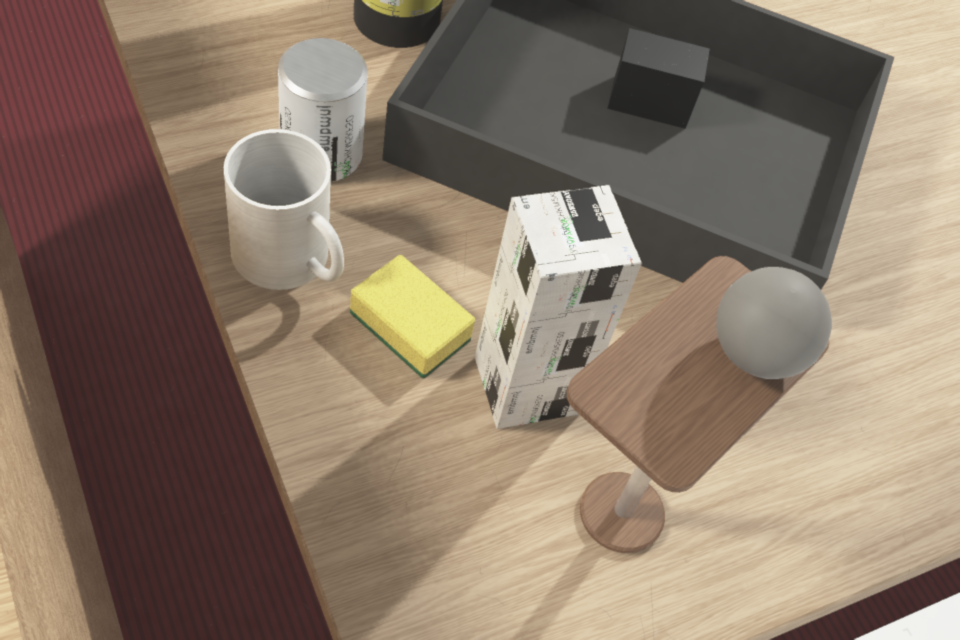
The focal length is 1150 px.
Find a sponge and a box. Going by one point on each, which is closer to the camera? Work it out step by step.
Sponge: at (411, 316), depth ≈ 92.1 cm
Box: at (552, 300), depth ≈ 77.0 cm
Comparison: 77.0 < 92.1
Closer: box
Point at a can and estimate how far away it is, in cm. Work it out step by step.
Position in the image: (325, 99)
Edge pixels: (279, 107), (364, 112)
Size in pixels = √((364 - 279)² + (112 - 107)²) = 85 px
Physical size ≈ 7.2 cm
Depth = focal length · physical size / size in pixels = 1150 · 7.2 / 85 = 97.4 cm
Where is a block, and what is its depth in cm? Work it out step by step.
Position in the image: (658, 78)
Edge pixels: (617, 68), (700, 89)
Size in pixels = √((700 - 617)² + (89 - 68)²) = 86 px
Physical size ≈ 8.0 cm
Depth = focal length · physical size / size in pixels = 1150 · 8.0 / 86 = 107.0 cm
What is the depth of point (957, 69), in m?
1.23
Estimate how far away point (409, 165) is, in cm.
104.3
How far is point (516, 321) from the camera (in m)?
0.81
